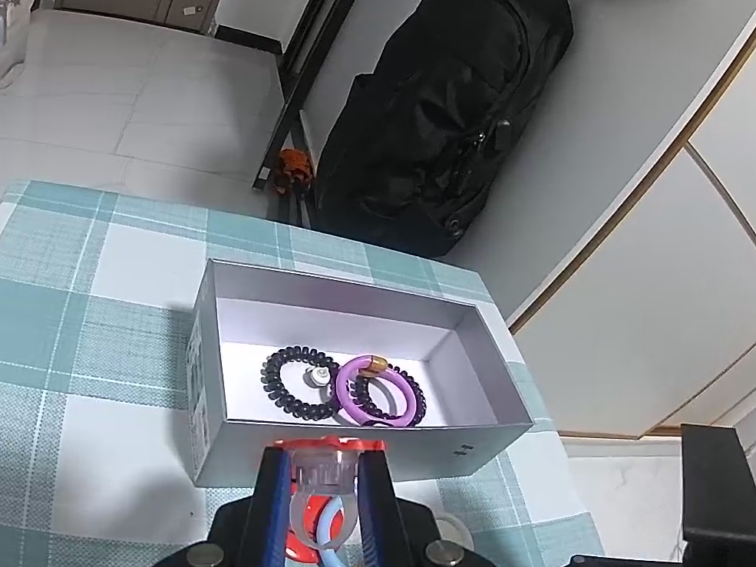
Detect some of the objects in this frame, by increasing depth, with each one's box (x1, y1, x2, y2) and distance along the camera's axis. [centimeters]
1. grey open box: [187, 260, 532, 487]; 26.7 cm
2. black spiral hair tie: [261, 346, 339, 421]; 27.5 cm
3. purple hair tie: [334, 355, 418, 428]; 27.7 cm
4. black spiral hair tie: [349, 364, 427, 427]; 29.6 cm

